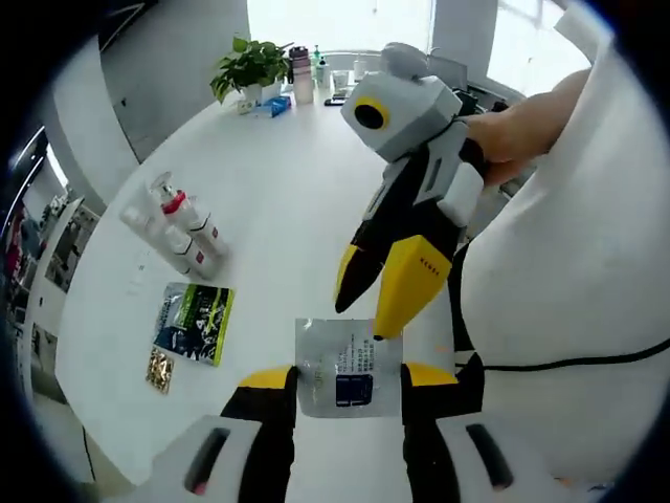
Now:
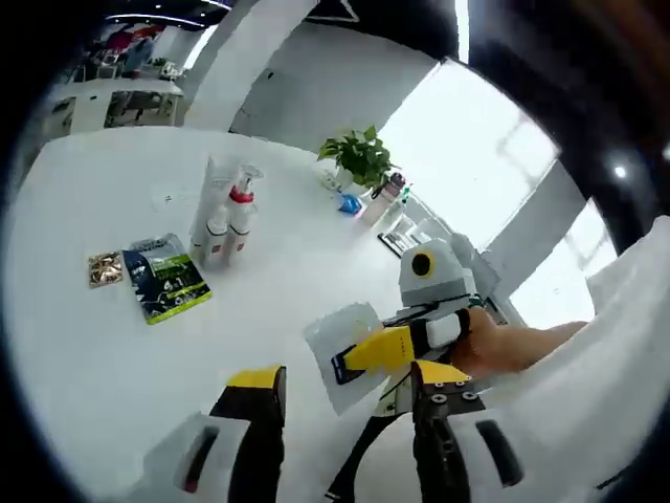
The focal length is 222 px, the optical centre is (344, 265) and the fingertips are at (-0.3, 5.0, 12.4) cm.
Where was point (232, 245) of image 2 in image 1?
[208, 239]
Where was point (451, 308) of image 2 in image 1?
[451, 153]
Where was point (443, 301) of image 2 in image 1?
[430, 140]
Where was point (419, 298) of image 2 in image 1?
[397, 149]
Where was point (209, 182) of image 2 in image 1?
[143, 229]
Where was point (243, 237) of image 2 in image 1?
[208, 224]
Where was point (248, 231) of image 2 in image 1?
[207, 216]
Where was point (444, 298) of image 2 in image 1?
[428, 136]
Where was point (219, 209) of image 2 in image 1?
[168, 232]
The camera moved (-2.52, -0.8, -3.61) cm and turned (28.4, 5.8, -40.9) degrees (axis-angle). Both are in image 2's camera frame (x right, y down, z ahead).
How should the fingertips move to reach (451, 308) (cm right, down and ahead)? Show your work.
Match in image 1: (451, 153)
Lens distortion: too large to triangulate
Depth ≈ 16.2 cm
Right of the camera ≈ 8.7 cm
Down from the camera ≈ 3.5 cm
Offset = (right, down, depth) − fingertips = (8.7, 3.5, 16.2) − (-0.3, 5.0, 12.4) = (9.0, -1.5, 3.8) cm
If I closed now, would that point be between the fingertips? no
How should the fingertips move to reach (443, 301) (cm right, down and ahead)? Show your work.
Match in image 1: (430, 140)
Lens distortion: too large to triangulate
Depth ≈ 18.4 cm
Right of the camera ≈ 8.9 cm
Down from the camera ≈ 3.2 cm
Offset = (right, down, depth) − fingertips = (8.9, 3.2, 18.4) − (-0.3, 5.0, 12.4) = (9.2, -1.8, 6.0) cm
If I closed now, would that point be between the fingertips? no
